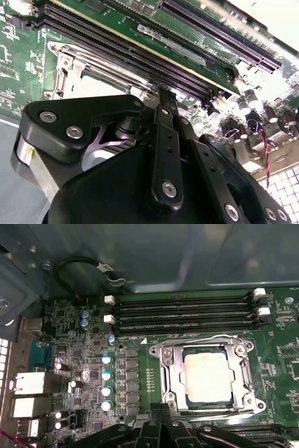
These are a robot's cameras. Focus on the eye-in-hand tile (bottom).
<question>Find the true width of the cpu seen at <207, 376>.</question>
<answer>4.4cm</answer>
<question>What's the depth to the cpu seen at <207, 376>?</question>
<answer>16.7cm</answer>
